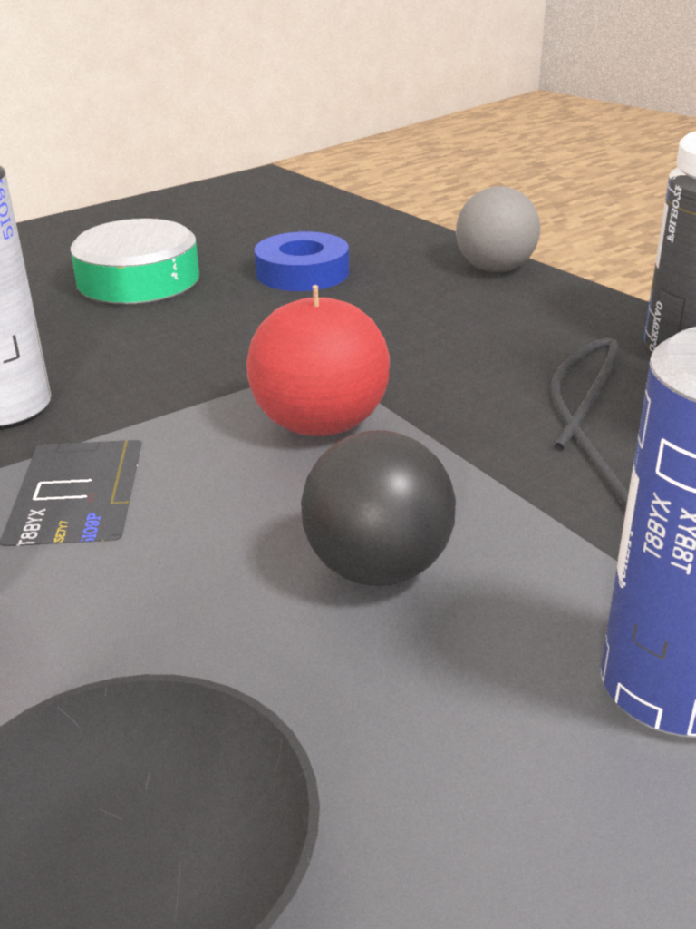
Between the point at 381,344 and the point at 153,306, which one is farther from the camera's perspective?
the point at 153,306

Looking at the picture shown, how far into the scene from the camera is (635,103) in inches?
149.08

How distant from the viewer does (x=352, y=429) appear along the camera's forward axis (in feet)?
1.705

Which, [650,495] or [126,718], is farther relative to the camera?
[126,718]

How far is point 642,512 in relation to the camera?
307mm

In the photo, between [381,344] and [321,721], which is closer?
[321,721]

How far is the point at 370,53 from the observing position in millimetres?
3354

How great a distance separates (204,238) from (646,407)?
0.548m

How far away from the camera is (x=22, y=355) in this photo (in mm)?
516

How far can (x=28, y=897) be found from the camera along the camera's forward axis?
289 mm

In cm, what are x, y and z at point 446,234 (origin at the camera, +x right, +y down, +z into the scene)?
(7.7, -18.0, 77.7)

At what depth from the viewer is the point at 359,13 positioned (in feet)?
10.677

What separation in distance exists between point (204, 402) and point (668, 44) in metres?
3.620

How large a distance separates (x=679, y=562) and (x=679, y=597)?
13 mm

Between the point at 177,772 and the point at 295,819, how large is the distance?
0.169ft

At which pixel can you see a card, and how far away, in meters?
[73,493], 0.472 meters

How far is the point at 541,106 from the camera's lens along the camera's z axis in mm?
3819

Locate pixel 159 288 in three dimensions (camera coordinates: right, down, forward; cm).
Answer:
(-12.7, -11.8, 66.3)
